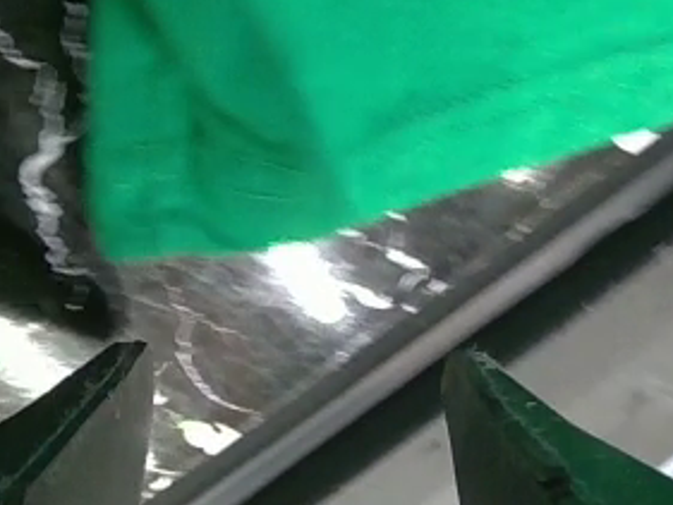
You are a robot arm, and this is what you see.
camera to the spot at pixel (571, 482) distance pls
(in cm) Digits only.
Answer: 9.4
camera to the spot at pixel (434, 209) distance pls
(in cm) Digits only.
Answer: 17.4
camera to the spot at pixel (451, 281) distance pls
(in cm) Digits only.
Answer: 19.2
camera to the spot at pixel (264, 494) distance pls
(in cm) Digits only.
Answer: 21.9
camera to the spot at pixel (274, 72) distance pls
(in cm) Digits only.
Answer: 12.8
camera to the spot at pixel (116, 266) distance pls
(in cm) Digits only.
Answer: 14.3
